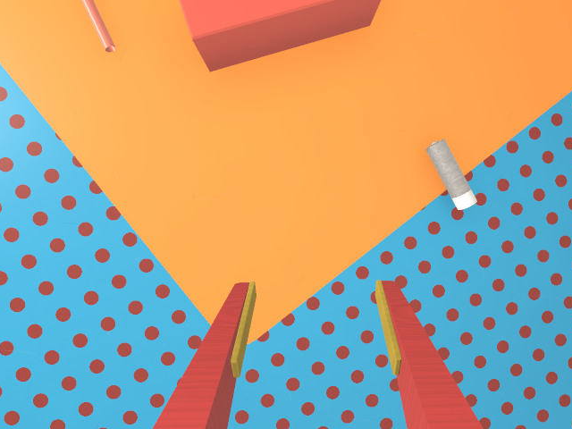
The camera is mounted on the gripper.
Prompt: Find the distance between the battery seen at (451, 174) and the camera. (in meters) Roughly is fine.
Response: I'd say 0.23 meters.

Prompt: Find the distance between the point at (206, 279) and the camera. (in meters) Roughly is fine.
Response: I'd say 0.25 meters.

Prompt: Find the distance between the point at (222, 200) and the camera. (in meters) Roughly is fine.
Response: I'd say 0.25 meters.

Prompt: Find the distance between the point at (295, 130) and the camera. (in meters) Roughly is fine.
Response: I'd say 0.25 meters.

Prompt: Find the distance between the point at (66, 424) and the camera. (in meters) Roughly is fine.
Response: I'd say 0.25 meters.

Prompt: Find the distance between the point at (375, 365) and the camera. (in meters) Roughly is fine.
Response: I'd say 0.25 meters.

